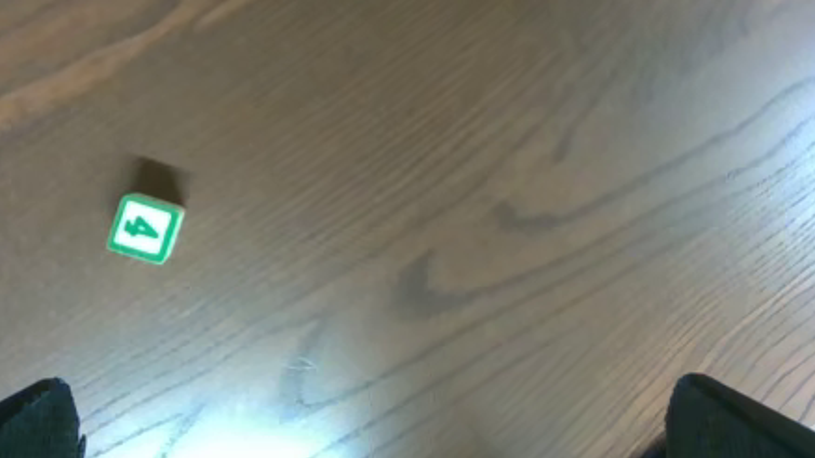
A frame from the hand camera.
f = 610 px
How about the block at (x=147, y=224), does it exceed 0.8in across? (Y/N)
Y
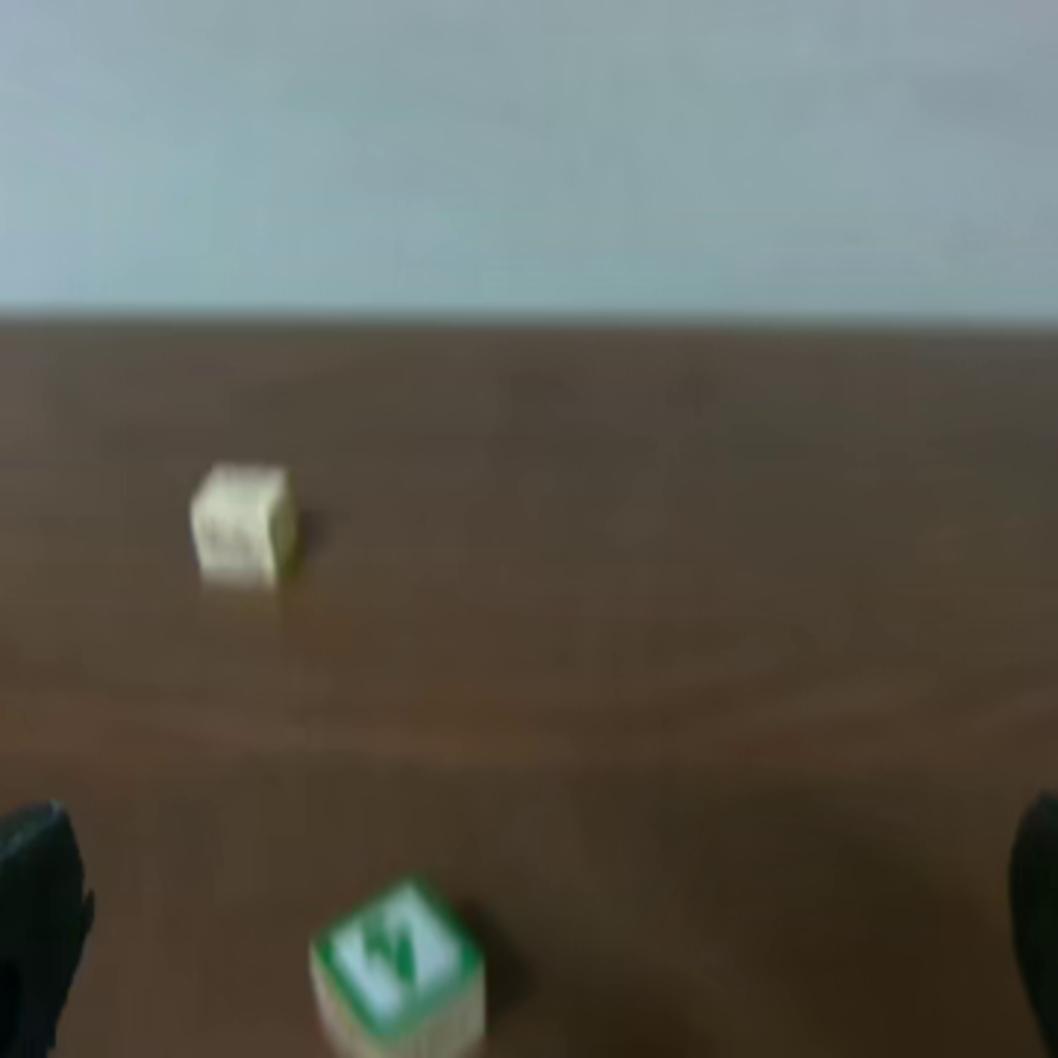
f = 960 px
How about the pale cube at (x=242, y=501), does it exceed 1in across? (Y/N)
Y
